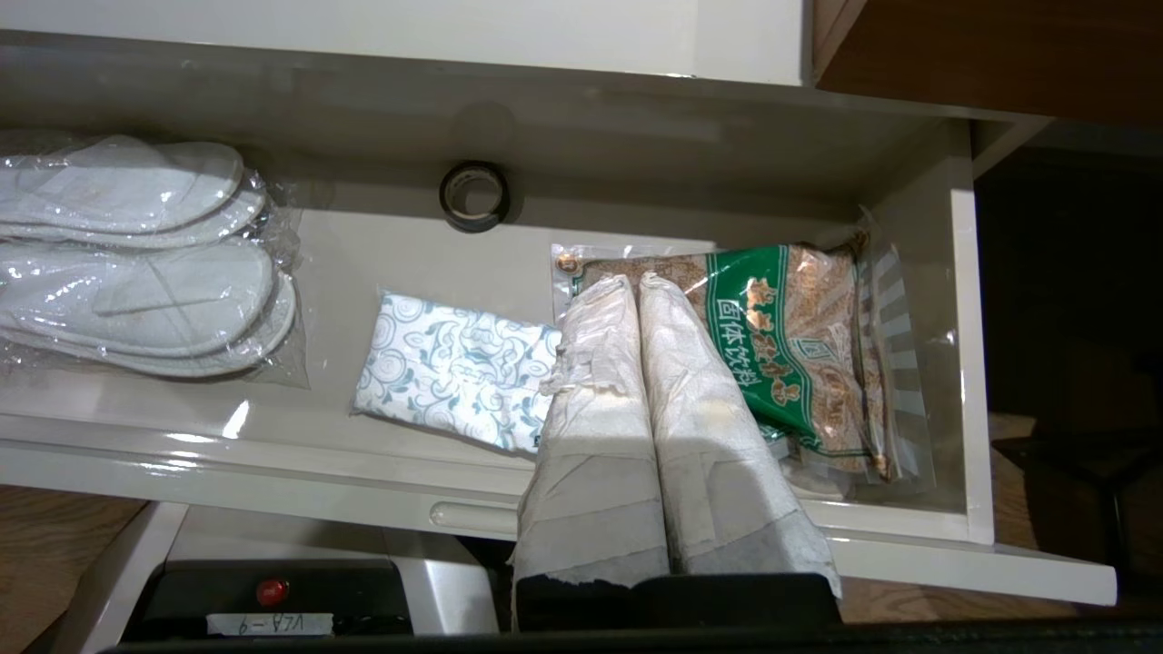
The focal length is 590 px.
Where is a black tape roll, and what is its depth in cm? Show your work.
Position in the image: (474, 171)
Edges: (463, 164), (485, 230)
Apparent size = √((485 - 463)² + (230 - 164)²) = 70 px
Real size ≈ 6.4 cm
Depth = focal length × real size / apparent size = 590 × 6.4 / 70 = 53.9 cm
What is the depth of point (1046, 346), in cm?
91.4
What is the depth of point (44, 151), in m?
0.55
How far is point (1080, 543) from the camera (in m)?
0.86
